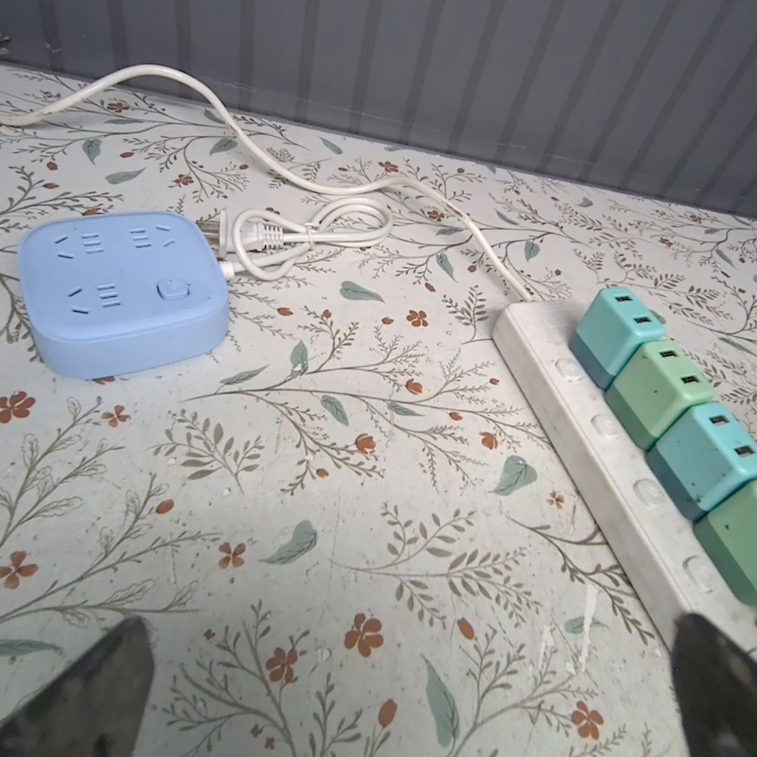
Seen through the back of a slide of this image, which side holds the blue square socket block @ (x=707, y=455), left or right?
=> left
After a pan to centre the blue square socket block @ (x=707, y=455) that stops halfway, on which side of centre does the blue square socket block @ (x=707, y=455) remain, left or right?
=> right
